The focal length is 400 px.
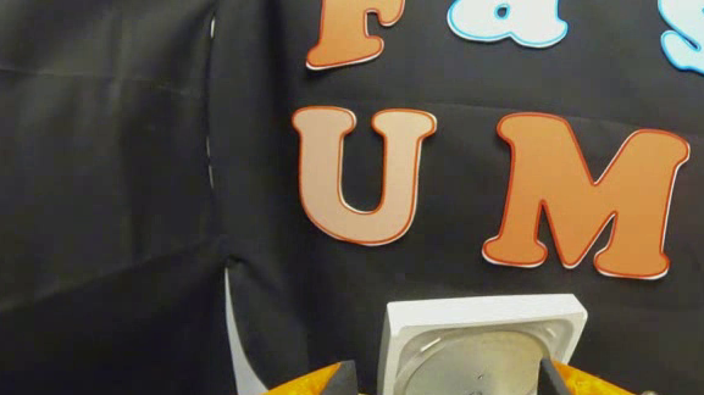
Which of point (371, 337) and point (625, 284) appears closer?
point (625, 284)

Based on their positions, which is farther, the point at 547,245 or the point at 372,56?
the point at 372,56

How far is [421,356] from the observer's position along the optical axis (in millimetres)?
354

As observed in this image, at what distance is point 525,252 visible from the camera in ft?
2.10

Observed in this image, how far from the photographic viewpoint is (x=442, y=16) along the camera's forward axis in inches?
27.11

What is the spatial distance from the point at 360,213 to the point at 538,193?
36.0 cm

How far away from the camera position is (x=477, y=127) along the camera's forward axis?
2.179ft

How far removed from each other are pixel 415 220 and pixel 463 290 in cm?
18.4

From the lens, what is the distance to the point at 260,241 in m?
0.97

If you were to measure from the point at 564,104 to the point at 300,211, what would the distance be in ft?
2.04

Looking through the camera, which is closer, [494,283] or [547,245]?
[547,245]

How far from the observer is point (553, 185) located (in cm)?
60.6

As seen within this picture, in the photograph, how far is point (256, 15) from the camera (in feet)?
2.98

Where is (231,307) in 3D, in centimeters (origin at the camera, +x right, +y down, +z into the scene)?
(-34.1, 32.9, 99.0)

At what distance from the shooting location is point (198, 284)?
0.89 m

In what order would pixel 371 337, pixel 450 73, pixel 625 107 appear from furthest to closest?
pixel 371 337 → pixel 450 73 → pixel 625 107

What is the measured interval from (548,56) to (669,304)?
0.59 meters

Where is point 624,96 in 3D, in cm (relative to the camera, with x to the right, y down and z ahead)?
(47.1, -21.5, 54.9)

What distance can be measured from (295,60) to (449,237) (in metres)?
0.57

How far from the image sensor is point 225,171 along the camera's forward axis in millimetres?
957

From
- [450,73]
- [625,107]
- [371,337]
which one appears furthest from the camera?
[371,337]

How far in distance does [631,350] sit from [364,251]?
1.994 feet

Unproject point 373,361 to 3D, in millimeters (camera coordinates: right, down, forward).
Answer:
(36, 448, 867)
